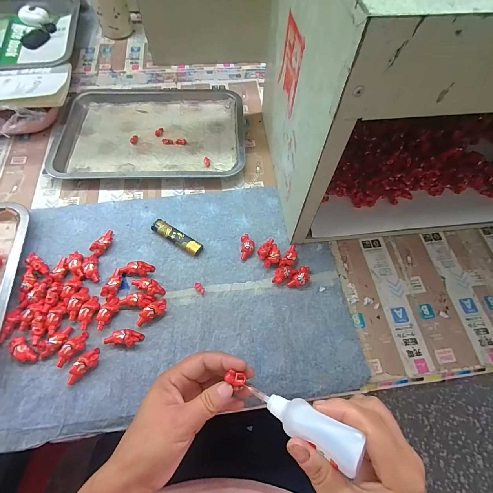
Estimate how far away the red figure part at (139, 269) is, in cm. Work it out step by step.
Opposite edges: (119, 268), (155, 270)
Physical size ≈ 4.8 cm
Size in the image = √((155 − 119)² + (270 − 268)²) = 36 px
Focal length ≈ 280 px
Depth = focal length × physical size / size in the image = 280 × 4.8 / 36 = 37.3 cm
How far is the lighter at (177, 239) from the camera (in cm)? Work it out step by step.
Opposite edges: (154, 223), (200, 252)
Physical size ≈ 7.9 cm
Size in the image = √((200 − 154)² + (252 − 223)²) = 54 px
Depth = focal length × physical size / size in the image = 280 × 7.9 / 54 = 41.0 cm
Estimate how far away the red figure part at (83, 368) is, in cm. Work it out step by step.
Opposite edges: (68, 378), (99, 352)
Physical size ≈ 4.7 cm
Size in the image = √((99 − 68)² + (378 − 352)²) = 40 px
Depth = focal length × physical size / size in the image = 280 × 4.7 / 40 = 32.9 cm
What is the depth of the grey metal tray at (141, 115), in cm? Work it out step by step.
Opposite edges: (51, 144), (245, 145)
Physical size ≈ 34.3 cm
Size in the image = √((245 − 51)² + (145 − 144)²) = 194 px
Depth = focal length × physical size / size in the image = 280 × 34.3 / 194 = 49.5 cm
